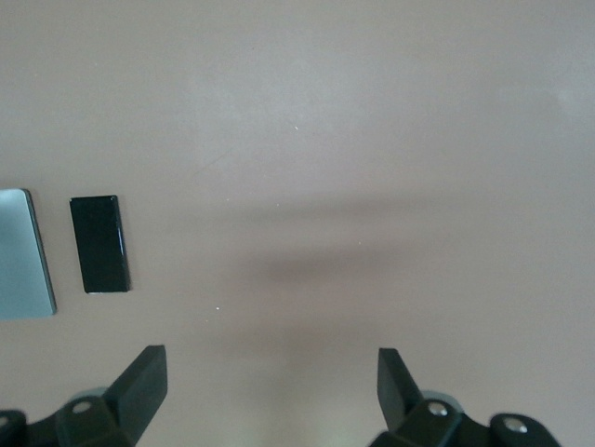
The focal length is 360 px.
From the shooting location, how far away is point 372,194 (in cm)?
55.7

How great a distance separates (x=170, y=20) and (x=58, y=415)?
1.777ft

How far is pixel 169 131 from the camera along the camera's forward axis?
0.538 metres

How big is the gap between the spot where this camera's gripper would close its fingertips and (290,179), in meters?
0.410

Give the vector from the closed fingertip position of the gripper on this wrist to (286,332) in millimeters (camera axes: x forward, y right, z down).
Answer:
(440, -11, 121)

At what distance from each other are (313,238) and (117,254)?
12.36 inches

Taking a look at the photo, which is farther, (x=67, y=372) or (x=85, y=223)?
(x=67, y=372)

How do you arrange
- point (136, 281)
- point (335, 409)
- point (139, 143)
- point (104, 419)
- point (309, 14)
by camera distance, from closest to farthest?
point (104, 419) < point (309, 14) < point (139, 143) < point (136, 281) < point (335, 409)

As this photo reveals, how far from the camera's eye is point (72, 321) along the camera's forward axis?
0.601 meters

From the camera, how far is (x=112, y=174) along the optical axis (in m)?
0.551

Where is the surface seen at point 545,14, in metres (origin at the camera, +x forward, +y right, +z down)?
(0.504, 0.347, -0.297)

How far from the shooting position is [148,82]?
52.3 cm

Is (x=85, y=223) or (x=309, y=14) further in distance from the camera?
(x=85, y=223)

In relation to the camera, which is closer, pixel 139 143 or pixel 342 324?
pixel 139 143

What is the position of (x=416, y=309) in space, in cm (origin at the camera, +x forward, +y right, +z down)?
(59.6, 19.4, 14.0)

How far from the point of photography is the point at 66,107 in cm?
53.0

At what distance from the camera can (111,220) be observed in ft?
1.834

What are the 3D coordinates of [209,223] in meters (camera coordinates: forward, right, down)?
(0.567, -0.142, -0.003)

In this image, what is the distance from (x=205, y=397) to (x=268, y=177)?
40.1 centimetres

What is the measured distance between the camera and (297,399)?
0.630 metres

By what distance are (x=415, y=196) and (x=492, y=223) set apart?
133mm

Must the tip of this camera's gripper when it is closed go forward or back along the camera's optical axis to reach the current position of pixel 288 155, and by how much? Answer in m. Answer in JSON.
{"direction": "forward", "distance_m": 0.382}

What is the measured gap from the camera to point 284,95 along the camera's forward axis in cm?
52.7

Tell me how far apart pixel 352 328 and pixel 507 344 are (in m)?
0.267

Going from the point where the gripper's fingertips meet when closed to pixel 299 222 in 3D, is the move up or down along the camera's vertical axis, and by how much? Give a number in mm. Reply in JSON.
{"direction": "up", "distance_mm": 64}

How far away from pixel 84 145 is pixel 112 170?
54mm

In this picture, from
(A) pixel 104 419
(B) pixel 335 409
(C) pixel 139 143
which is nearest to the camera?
(A) pixel 104 419
